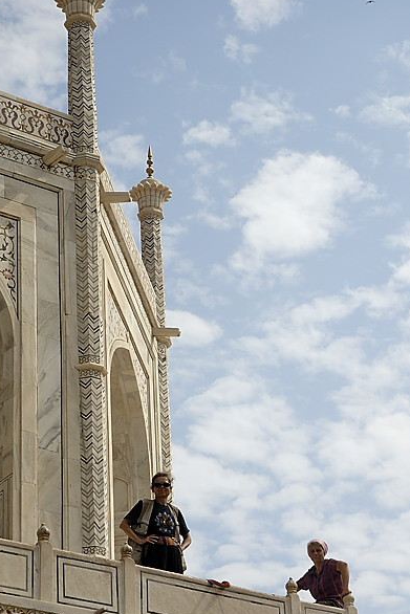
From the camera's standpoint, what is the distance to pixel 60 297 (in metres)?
15.8

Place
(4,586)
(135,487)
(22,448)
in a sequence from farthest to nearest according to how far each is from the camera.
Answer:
1. (135,487)
2. (22,448)
3. (4,586)

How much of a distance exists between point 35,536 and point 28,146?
4.49 metres

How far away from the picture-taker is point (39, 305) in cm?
1567

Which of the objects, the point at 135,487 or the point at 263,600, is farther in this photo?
the point at 135,487

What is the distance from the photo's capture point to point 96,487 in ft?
48.9

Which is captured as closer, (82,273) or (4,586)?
(4,586)

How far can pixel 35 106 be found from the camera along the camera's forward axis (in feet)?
55.1

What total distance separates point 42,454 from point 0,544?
284 centimetres

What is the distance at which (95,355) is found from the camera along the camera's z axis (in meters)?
15.6

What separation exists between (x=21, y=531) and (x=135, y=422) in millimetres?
4493

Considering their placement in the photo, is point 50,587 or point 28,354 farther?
point 28,354

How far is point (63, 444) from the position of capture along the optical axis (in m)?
15.0

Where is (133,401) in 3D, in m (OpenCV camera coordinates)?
(-0.89, 1.19, 18.67)

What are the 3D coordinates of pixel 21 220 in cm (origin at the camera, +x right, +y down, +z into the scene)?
(-196, -93, 1601)

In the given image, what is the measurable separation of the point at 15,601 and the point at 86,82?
7409 mm

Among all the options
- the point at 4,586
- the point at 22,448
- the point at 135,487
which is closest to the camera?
the point at 4,586

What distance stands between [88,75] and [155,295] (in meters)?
4.20

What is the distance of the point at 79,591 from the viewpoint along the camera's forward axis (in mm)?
12144

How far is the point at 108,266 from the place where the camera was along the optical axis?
17.4 m

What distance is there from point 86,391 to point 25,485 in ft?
4.27

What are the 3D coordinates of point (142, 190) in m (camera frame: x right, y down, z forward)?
(-0.91, -1.69, 21.64)

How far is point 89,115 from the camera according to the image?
17048 millimetres
